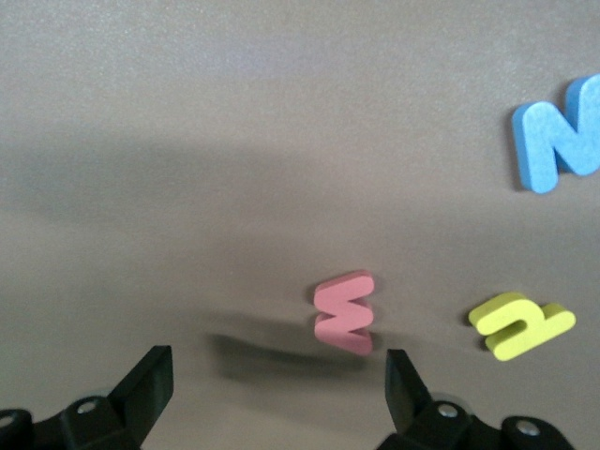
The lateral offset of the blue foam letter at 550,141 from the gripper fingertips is 97 mm to the right.
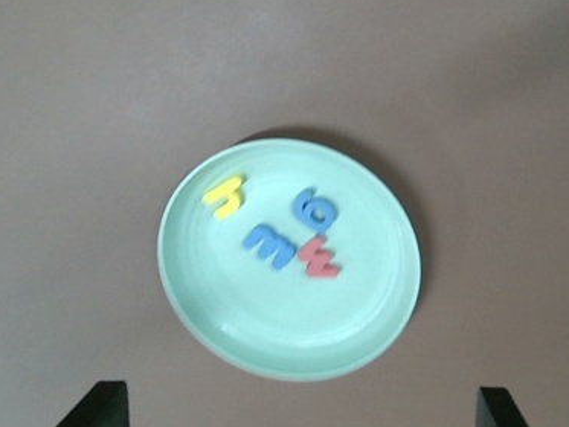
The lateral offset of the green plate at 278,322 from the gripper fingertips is 42 mm to the left.
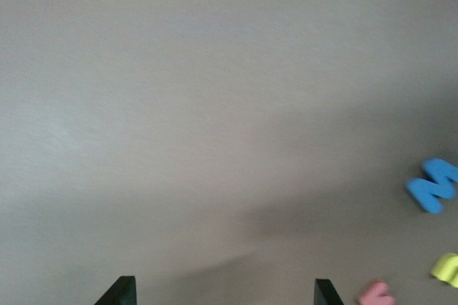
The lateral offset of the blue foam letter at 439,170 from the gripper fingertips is 159 mm to the right.
